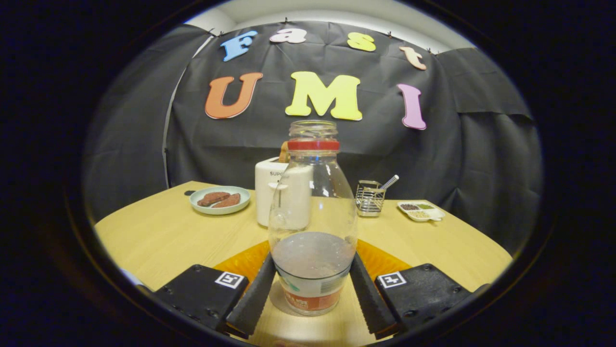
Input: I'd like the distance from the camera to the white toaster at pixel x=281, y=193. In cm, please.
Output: 9.6 cm.
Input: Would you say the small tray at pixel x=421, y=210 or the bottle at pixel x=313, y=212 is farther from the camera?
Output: The small tray.
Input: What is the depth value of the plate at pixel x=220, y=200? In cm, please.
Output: 43.5 cm.
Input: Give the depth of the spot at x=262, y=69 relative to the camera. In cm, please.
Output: 59.3 cm.
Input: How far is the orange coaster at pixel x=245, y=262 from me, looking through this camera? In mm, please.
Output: 90 mm.
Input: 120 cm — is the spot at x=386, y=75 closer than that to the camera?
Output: Yes.
